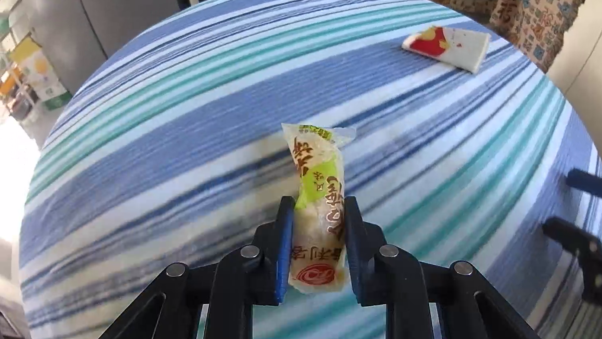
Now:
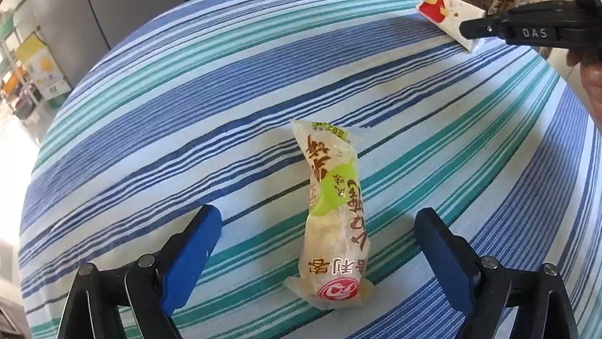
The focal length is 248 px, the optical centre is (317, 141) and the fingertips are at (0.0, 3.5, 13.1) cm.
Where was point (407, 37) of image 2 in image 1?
[405, 65]
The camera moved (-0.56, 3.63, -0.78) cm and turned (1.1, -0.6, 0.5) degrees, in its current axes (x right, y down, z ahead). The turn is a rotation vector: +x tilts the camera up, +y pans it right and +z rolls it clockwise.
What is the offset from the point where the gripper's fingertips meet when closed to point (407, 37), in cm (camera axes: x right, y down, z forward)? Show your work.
In image 1: (405, 65)
Lens distortion: too large to triangulate
Estimated depth: about 22.2 cm
Right of the camera: about 9.0 cm
Down from the camera: about -10.4 cm
Offset = (right, down, depth) - fingertips = (9.0, -10.4, 22.2) - (0.0, 3.5, 13.1) = (9.0, -13.9, 9.1) cm
Would the fingertips close on that exact spot? no
